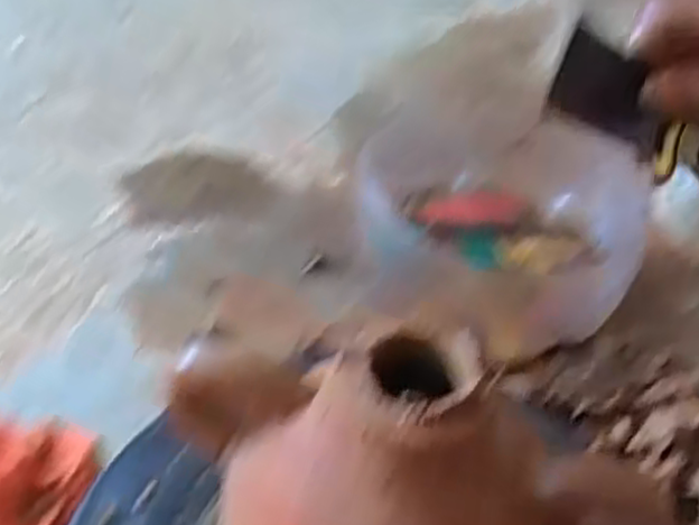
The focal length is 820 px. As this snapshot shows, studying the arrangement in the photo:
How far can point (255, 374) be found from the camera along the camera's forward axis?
1.103 ft

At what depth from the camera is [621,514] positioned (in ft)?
1.079

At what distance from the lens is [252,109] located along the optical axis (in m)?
1.087

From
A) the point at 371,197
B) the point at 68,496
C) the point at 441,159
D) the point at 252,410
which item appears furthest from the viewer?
the point at 441,159

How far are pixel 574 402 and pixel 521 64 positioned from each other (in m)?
0.727

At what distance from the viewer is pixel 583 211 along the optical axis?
76.2cm

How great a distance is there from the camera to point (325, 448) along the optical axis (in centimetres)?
30.2

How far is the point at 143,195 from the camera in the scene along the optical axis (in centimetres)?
78.9

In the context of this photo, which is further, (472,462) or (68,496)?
(68,496)

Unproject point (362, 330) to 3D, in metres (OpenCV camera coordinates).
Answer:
(0.011, 0.059, 0.708)

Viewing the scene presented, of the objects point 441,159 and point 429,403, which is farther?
point 441,159

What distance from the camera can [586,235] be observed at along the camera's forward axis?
2.528ft

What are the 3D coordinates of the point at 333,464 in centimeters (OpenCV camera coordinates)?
(-0.6, 7.4, 30.1)

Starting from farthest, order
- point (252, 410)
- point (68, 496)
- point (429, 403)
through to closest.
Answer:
point (68, 496), point (252, 410), point (429, 403)

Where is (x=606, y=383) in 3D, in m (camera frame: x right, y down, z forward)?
(0.211, 0.099, 0.676)

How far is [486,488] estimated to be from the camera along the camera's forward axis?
0.313 metres

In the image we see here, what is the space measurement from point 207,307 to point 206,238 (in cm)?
10.7

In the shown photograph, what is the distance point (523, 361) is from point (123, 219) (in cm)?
39.6

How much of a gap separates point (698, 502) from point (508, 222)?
0.307m

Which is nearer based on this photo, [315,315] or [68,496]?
[68,496]

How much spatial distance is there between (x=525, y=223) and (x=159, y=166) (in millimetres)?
359

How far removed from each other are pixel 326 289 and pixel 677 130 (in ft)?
1.341

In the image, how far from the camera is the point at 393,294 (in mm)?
698
